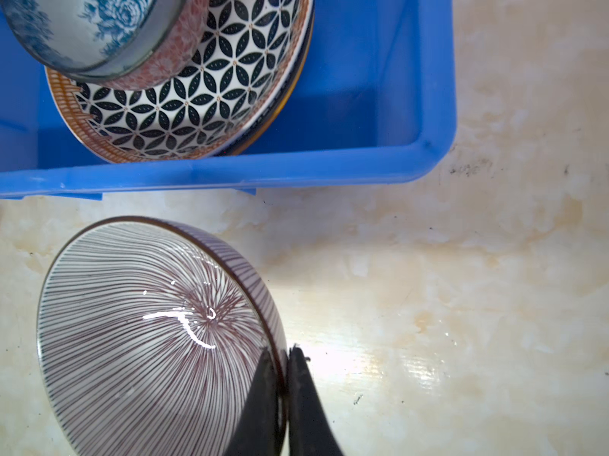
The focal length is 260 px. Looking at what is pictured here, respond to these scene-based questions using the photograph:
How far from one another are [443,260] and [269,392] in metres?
0.161

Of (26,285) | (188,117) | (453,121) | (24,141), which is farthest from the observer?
(26,285)

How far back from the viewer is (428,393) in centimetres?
19.6

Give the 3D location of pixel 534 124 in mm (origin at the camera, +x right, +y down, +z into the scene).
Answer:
(152, -65, 182)

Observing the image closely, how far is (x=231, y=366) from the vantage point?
0.137 m

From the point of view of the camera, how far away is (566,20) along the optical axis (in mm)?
179

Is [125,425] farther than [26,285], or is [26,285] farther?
[26,285]

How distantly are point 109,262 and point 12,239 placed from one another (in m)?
0.272

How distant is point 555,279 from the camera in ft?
0.601

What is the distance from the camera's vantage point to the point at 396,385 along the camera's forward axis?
19.8cm

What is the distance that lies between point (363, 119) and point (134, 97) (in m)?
0.181

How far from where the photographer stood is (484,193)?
0.187 metres

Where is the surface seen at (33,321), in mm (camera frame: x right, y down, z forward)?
(-285, 92, 247)

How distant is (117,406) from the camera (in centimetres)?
11.9

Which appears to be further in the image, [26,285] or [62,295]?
[26,285]

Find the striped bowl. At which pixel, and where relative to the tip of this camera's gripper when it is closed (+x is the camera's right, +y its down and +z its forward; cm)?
(147, 335), offset (-7.5, 0.8, 3.7)

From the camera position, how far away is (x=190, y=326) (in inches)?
5.60

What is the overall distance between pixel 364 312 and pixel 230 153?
144 mm
